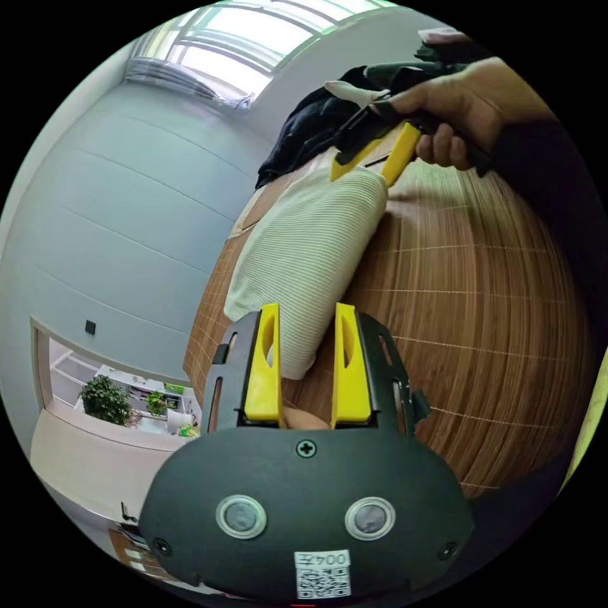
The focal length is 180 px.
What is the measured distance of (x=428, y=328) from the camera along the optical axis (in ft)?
0.89

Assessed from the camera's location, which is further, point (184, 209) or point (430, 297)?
point (184, 209)

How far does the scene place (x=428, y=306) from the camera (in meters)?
0.28

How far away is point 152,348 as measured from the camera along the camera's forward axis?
5.778 feet

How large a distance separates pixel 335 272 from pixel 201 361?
1118 millimetres

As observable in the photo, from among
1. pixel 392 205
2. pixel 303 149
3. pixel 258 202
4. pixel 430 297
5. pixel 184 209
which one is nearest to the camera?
pixel 430 297

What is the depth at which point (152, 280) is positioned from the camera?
171.8cm

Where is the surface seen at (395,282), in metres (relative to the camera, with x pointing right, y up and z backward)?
(0.180, 0.058, -0.341)

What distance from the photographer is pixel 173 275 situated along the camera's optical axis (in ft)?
6.18

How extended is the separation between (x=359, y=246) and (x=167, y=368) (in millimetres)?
2694

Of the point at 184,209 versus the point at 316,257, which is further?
the point at 184,209

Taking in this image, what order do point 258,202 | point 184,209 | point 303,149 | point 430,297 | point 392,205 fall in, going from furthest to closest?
1. point 184,209
2. point 258,202
3. point 303,149
4. point 392,205
5. point 430,297

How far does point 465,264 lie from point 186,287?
2.58 m

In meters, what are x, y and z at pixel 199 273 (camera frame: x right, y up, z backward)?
(-1.444, 0.480, -2.089)

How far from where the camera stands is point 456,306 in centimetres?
24.4

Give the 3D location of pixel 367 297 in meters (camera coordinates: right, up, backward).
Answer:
(0.129, 0.028, -0.376)

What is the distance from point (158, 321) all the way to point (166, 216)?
4.431 ft

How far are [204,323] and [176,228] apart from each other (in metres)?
1.61

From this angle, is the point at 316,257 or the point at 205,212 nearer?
the point at 316,257

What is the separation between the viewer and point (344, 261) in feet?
1.09

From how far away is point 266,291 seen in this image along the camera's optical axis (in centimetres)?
41.9

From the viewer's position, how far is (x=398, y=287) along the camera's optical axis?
0.33 m

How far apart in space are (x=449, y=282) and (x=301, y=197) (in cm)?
42.5
